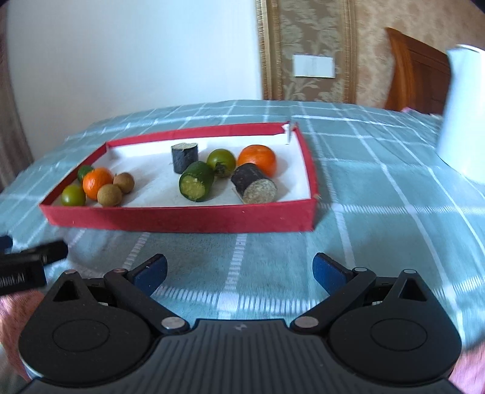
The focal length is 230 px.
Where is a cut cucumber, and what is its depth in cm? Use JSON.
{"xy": [196, 181], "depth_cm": 22.2}
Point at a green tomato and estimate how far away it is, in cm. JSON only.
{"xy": [73, 196], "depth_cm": 22.0}
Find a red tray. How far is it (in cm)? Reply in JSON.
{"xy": [154, 208], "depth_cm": 17.6}
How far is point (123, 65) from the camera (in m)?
0.717
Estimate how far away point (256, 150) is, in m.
0.246
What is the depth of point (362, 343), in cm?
4.3
